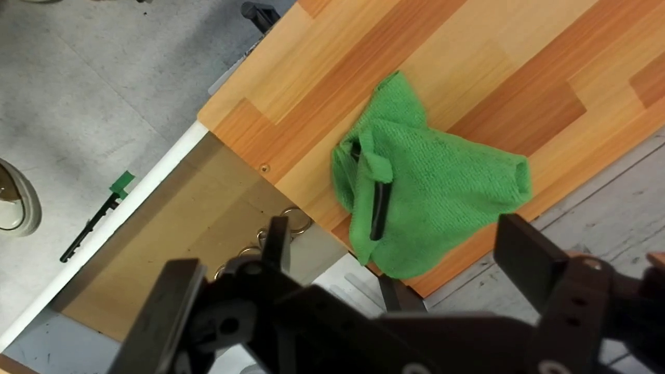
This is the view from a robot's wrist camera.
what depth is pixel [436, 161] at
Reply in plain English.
Looking through the camera, pixel [436, 161] is about 23.1 centimeters away.
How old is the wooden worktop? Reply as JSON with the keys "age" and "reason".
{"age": null, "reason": "The age of the worktop can't be told from a photo."}
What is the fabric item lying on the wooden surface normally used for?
A cloth like that is normally used for wiping and cleaning surfaces.
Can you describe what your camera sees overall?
You are looking down at a striped wooden surface with a crumpled green cloth on it and a black object partly tucked into the cloth. Below it is an open drawer holding some metal rings, and a grey floor is visible on the left. Your dark gripper parts show along the bottom of the view.
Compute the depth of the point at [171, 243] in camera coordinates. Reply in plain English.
The camera sees the point at [171, 243] at a depth of 42.1 centimeters.
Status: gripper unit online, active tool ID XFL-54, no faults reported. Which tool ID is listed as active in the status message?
Tool ID XFL-54.
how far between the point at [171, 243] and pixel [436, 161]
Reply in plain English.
The segment joining the point at [171, 243] and pixel [436, 161] has a length of 31.7 centimeters.
